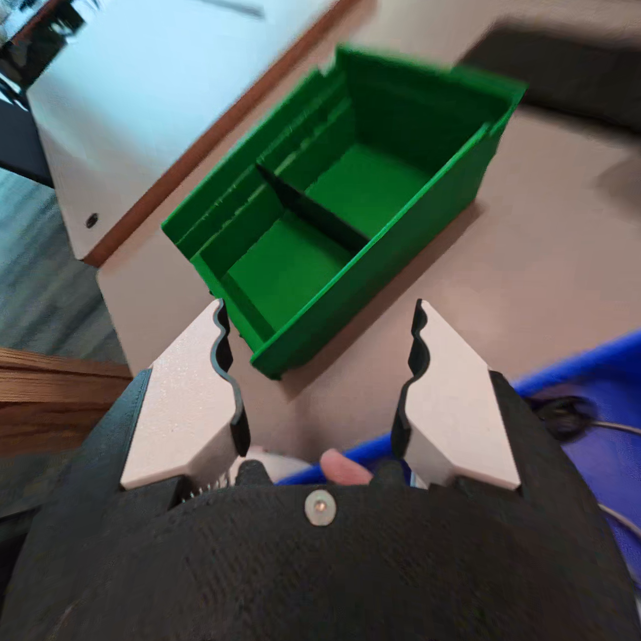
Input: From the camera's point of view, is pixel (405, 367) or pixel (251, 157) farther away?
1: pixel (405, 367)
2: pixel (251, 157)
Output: 2: pixel (251, 157)
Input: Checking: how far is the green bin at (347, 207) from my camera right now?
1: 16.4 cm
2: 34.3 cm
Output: 2: 34.3 cm
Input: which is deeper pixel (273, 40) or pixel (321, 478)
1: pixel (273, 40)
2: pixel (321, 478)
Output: 1: pixel (273, 40)
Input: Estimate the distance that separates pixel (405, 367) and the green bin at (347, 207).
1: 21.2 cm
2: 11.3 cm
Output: 1: 21.2 cm
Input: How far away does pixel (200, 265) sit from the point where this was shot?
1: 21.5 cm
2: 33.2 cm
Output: 2: 33.2 cm
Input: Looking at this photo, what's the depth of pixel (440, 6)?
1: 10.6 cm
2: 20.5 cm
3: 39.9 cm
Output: 3: 39.9 cm
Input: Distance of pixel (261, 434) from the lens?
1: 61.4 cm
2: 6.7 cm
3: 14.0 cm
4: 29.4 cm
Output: 4: 29.4 cm
